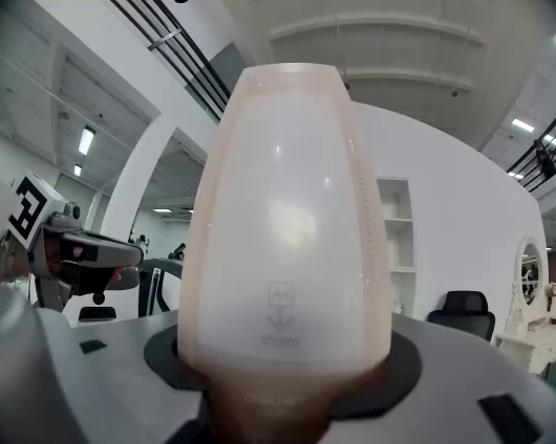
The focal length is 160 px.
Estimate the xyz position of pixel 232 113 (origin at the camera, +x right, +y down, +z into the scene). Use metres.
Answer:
(-0.030, -0.072, 0.092)

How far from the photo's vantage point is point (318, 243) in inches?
2.72

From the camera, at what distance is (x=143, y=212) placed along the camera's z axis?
4829 mm

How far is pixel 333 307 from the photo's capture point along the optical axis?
0.061m

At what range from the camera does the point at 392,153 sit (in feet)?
3.768

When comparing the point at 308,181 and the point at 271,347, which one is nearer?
the point at 271,347

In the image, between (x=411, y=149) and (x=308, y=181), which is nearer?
(x=308, y=181)

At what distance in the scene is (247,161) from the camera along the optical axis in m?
0.081

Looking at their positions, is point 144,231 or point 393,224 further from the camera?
point 144,231

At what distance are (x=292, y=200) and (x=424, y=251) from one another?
48.61 inches

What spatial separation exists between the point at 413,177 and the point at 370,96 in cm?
323.6

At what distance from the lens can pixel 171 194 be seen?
3.433 metres

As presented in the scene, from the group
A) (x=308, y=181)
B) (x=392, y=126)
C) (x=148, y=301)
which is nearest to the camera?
(x=308, y=181)

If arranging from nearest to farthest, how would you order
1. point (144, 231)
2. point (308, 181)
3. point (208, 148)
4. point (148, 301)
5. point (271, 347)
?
point (271, 347) < point (308, 181) < point (148, 301) < point (208, 148) < point (144, 231)

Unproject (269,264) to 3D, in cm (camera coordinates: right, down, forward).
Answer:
(-0.4, 1.8, 6.7)

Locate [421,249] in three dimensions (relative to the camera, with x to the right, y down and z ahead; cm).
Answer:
(95.3, 17.7, 82.9)

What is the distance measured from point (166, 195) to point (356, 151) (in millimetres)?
4533

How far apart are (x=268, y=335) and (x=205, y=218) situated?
61 millimetres

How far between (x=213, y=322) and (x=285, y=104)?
5.12 inches

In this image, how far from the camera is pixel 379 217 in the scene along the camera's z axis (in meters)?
0.070

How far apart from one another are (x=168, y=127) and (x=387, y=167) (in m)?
2.021

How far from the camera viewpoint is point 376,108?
1.378 metres

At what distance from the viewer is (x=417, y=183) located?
3.255ft
